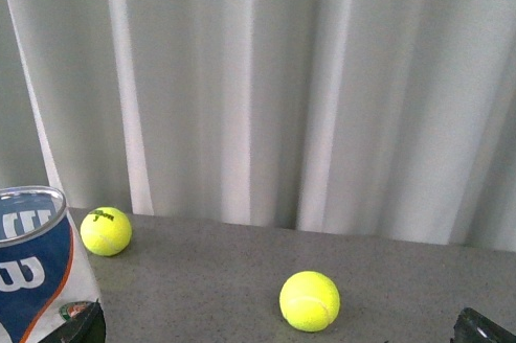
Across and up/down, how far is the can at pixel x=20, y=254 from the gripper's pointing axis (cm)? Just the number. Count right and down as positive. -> [-14.8, 8.0]
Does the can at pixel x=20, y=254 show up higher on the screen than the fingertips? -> yes
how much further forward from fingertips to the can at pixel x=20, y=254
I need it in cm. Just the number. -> 14.4
